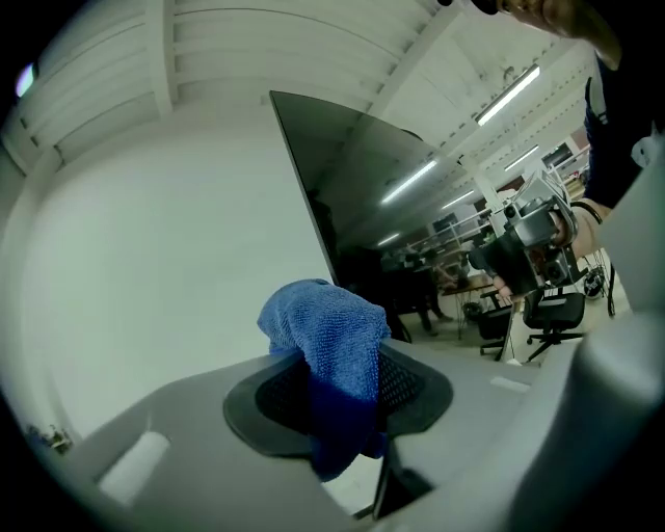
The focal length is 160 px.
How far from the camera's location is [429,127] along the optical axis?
5.243 ft

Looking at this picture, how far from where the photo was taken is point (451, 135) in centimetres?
178.8
